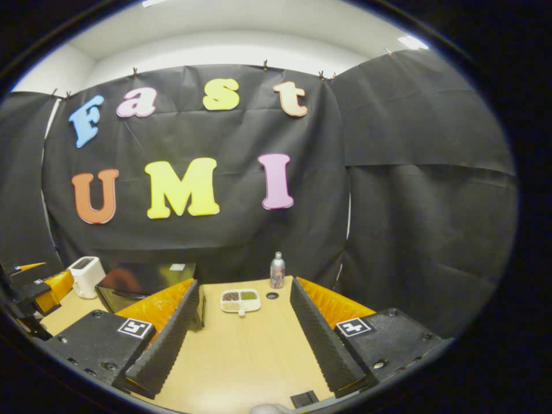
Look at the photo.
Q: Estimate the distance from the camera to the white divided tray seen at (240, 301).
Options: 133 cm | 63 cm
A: 63 cm
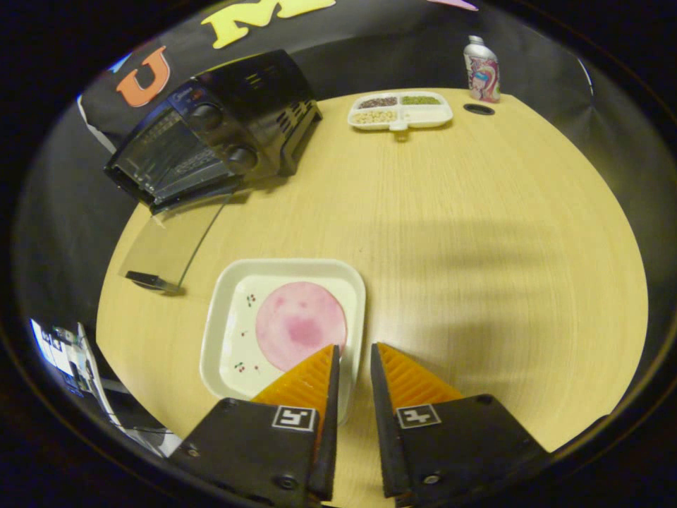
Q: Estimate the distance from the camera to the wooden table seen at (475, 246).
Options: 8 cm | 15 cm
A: 15 cm
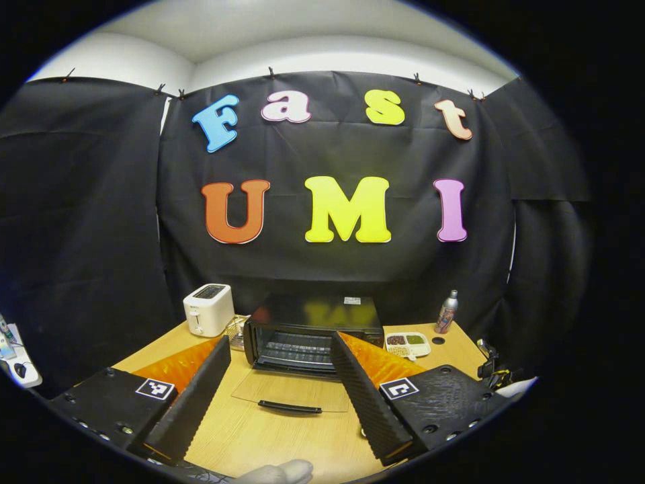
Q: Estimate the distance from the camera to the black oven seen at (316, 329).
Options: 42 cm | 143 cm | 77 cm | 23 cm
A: 42 cm
